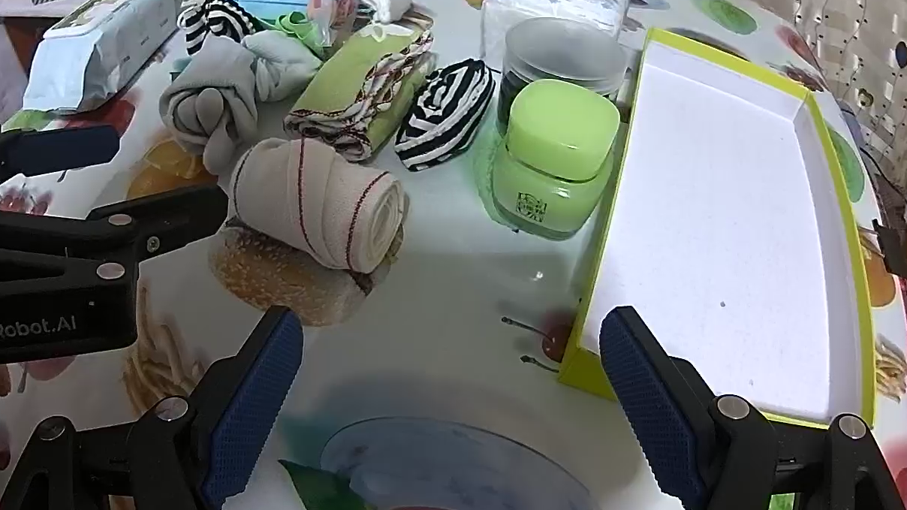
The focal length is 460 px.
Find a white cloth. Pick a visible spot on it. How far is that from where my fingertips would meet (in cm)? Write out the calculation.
Where the fingertips would meet: at (450, 319), depth ≈ 12.9 cm
White cloth: at (293, 191), depth ≈ 18.4 cm
Forward = object depth - fingertip depth = 18.4 - 12.9 = 5.5 cm
Right of the fingertips ≈ -6.5 cm
Down from the fingertips ≈ -3.7 cm
Total distance = sqrt(forward^2 + right^2 + down^2) = sqrt(5.5^2 + (-6.5)^2 + (-3.7)^2) = 9.3 cm
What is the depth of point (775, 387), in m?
0.160
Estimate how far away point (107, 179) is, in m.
0.240
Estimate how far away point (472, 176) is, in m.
0.249
